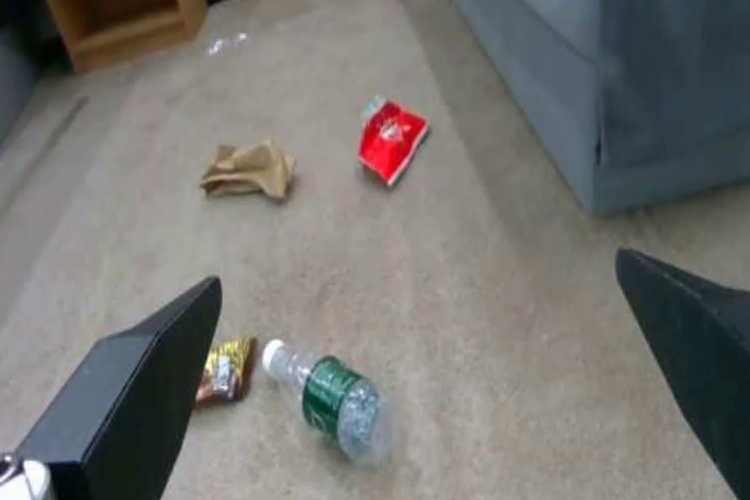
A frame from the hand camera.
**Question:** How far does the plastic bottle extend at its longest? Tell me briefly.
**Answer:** Looks like 0.173 meters.

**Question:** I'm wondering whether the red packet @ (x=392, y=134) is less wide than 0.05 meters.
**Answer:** no

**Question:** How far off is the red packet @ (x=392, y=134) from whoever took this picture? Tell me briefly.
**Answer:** It's 0.863 meters away.

